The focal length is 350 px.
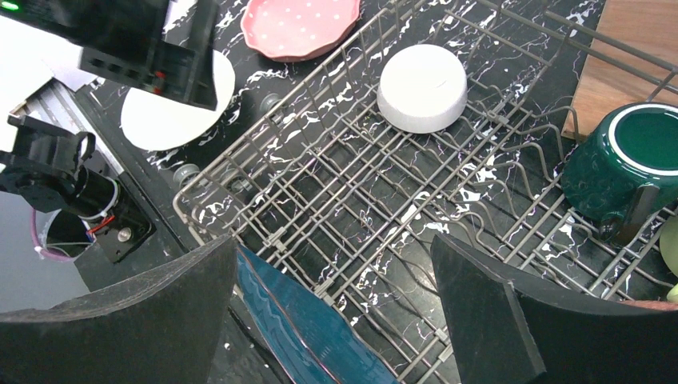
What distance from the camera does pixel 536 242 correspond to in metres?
0.355

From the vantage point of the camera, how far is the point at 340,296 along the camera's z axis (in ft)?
1.230

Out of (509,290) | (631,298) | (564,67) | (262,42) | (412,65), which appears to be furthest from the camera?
(262,42)

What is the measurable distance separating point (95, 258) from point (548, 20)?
2.262 feet

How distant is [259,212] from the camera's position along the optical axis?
1.416 ft

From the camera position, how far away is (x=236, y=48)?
0.569 m

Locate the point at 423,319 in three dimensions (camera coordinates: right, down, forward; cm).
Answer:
(8.4, 12.5, 34.8)

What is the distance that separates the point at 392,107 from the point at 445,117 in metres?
0.062

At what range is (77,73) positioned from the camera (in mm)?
648

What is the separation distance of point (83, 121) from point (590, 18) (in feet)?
2.574

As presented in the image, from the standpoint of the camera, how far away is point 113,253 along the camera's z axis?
45.5cm

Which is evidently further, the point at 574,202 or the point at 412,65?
the point at 412,65

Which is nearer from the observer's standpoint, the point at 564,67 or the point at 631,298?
the point at 631,298

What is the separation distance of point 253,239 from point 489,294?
0.364m

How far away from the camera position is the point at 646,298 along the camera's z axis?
1.032ft

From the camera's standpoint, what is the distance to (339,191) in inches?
16.49

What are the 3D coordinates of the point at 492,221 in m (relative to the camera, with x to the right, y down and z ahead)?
(0.162, 0.027, 0.366)

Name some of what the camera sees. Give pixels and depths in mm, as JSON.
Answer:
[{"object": "blue plate", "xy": [320, 328], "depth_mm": 310}]
